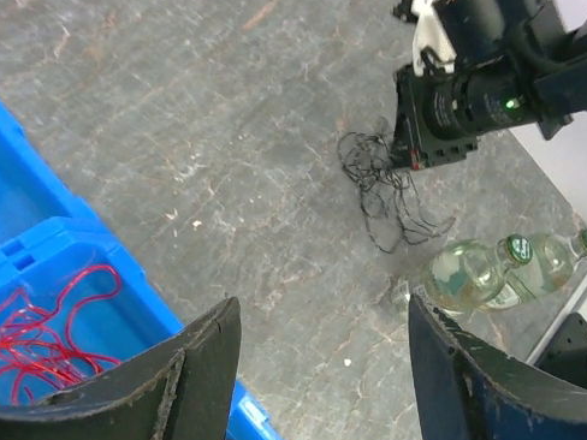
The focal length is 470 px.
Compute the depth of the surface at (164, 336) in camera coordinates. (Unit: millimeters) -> 378
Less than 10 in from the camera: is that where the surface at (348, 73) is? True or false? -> False.
